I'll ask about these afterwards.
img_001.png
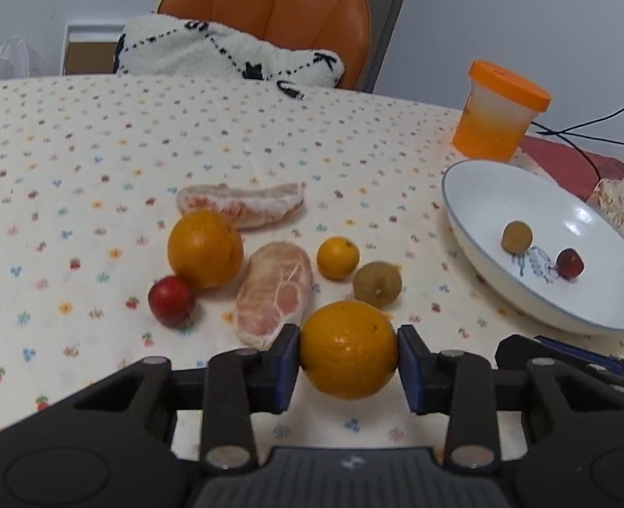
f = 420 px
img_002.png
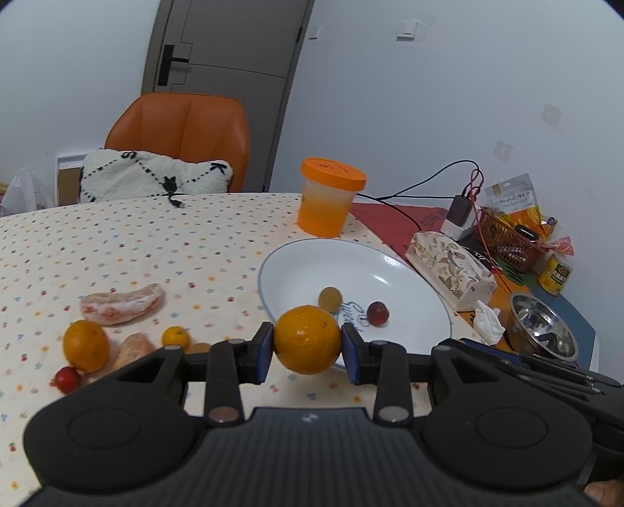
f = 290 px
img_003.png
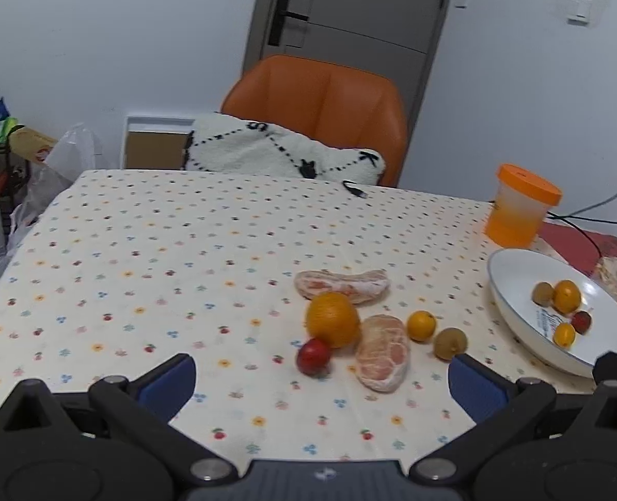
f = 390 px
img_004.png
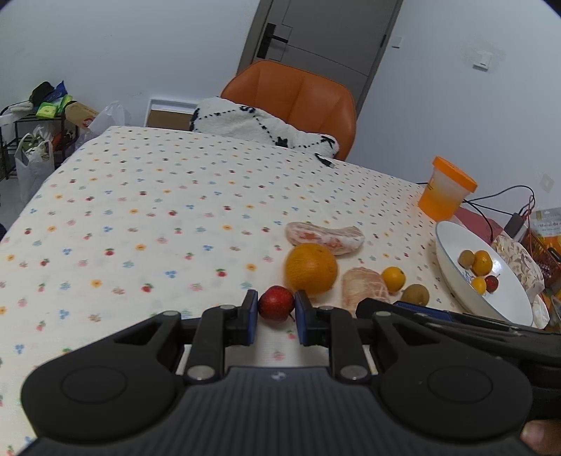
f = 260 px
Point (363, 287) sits 0.20 m from the camera.
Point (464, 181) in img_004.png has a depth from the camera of 0.37 m.
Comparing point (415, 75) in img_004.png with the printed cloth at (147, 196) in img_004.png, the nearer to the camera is the printed cloth at (147, 196) in img_004.png.
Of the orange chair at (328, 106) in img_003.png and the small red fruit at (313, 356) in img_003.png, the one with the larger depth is the orange chair.
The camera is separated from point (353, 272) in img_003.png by 0.37 m.
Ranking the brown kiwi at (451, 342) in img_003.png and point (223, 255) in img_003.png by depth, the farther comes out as point (223, 255) in img_003.png.
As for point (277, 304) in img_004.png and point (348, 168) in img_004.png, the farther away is point (348, 168) in img_004.png.
